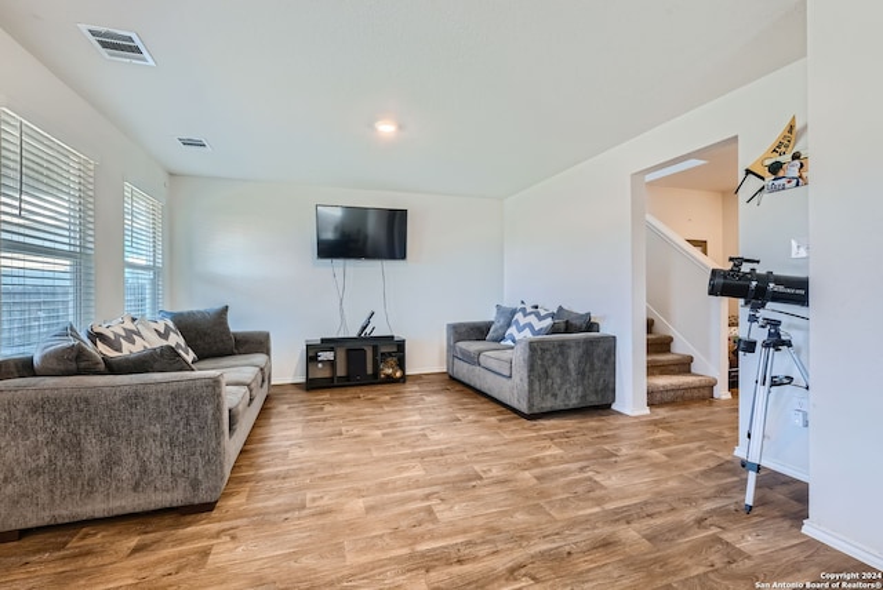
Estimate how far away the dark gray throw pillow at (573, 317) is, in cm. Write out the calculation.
Edges: (554, 315), (591, 323)
Actual size: about 34.6 cm
Size in pixels = sqrt((591 - 554)^2 + (323 - 315)^2) = 38 px
Focal length: about 390 px
Depth = focal length * actual size / size in pixels = 390 * 34.6 / 38 = 355.1 cm
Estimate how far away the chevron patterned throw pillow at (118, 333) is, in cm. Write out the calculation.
Edges: (86, 334), (143, 319)
Actual size: about 35.2 cm
Size in pixels = sqrt((143 - 86)^2 + (334 - 319)^2) = 59 px
Depth = focal length * actual size / size in pixels = 390 * 35.2 / 59 = 232.7 cm
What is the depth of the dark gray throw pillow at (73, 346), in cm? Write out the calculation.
Edges: (32, 362), (104, 362)
Actual size: about 33.3 cm
Size in pixels = 104 - 32 = 72 px
Depth = focal length * actual size / size in pixels = 390 * 33.3 / 72 = 180.4 cm
